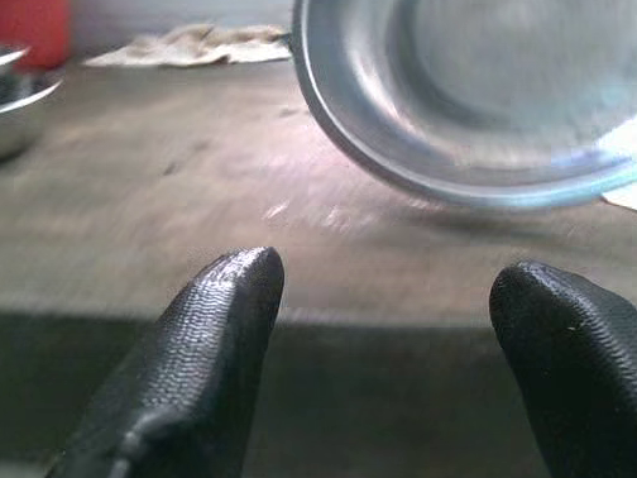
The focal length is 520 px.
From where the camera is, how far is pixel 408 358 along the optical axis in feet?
0.474

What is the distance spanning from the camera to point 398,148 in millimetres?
189

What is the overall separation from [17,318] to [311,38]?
136 millimetres

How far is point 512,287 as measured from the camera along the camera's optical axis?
94 millimetres

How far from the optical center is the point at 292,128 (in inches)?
12.47

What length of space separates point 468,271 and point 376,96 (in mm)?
81

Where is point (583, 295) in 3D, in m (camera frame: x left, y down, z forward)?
(-0.041, 0.009, 0.076)

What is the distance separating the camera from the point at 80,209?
22.1 centimetres

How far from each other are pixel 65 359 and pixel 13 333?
0.017 meters

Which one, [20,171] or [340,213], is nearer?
[340,213]

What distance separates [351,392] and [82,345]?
0.084m

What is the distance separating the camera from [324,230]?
0.186 m

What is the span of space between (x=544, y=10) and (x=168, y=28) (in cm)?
61.8

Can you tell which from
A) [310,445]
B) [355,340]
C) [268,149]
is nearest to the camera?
[355,340]

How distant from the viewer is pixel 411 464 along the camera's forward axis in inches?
6.62

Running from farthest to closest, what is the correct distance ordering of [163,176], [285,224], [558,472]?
[163,176] → [285,224] → [558,472]

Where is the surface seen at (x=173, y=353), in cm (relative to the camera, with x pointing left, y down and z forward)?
(1.8, 1.4, 6.5)

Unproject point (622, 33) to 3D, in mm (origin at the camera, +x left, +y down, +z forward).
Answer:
(-102, -69, 161)

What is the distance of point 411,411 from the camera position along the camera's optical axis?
155 mm

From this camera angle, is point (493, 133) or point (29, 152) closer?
point (493, 133)

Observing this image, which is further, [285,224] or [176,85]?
[176,85]

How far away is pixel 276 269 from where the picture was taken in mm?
102

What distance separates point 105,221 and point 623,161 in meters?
0.189
